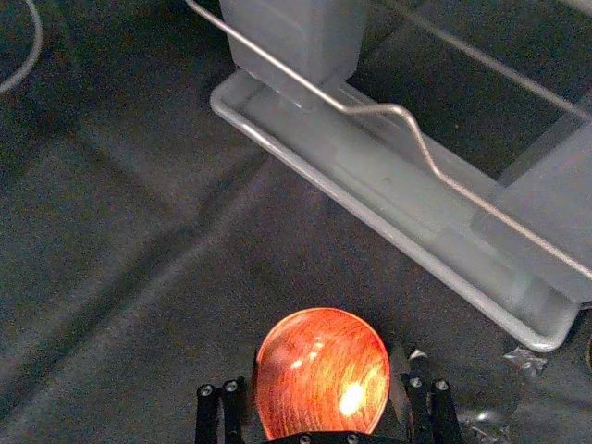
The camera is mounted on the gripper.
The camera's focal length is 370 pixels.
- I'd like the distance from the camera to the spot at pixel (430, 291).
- 20.0 cm
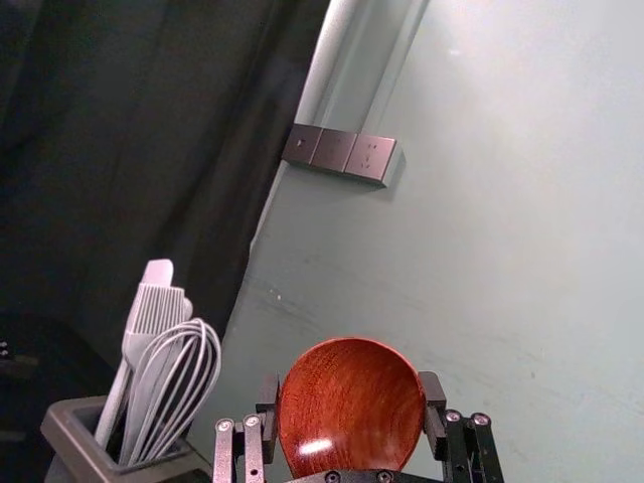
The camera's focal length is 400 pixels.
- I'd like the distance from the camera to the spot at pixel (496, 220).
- 67.0 cm
